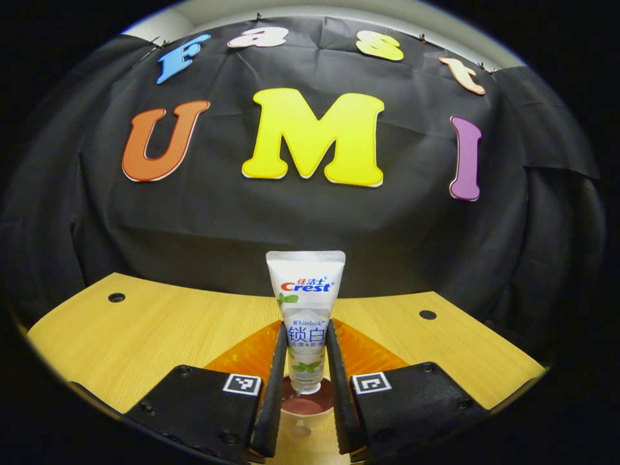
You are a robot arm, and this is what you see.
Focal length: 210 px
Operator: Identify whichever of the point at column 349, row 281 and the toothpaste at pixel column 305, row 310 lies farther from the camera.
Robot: The point at column 349, row 281.
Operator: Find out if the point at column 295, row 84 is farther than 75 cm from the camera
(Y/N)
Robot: N.
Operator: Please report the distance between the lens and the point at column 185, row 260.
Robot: 45.3 cm.
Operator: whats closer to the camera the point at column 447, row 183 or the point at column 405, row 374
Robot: The point at column 405, row 374.
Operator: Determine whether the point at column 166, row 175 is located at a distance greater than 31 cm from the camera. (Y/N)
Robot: Y.
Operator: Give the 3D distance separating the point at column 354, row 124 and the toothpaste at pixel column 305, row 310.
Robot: 52.6 cm.
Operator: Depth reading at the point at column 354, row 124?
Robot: 46.9 cm.
